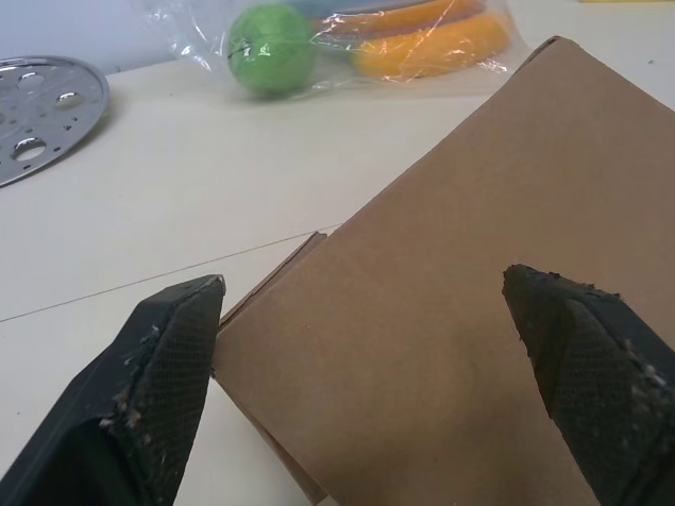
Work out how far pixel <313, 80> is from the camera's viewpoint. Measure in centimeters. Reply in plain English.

Measured from the camera, pixel <313, 80> is 36.2 centimeters away.

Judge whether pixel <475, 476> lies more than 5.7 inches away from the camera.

no

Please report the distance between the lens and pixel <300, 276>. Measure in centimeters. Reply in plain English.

Seen from the camera, pixel <300, 276> lies at a depth of 11.0 centimeters.

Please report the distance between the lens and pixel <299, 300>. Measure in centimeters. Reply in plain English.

Pixel <299, 300> is at a depth of 10.8 centimeters.

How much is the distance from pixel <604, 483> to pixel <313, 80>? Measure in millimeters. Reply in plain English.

The distance of pixel <604, 483> from pixel <313, 80> is about 355 millimeters.

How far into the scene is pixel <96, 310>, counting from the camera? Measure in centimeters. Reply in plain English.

In this image, the depth of pixel <96, 310> is roughly 22.8 centimeters.

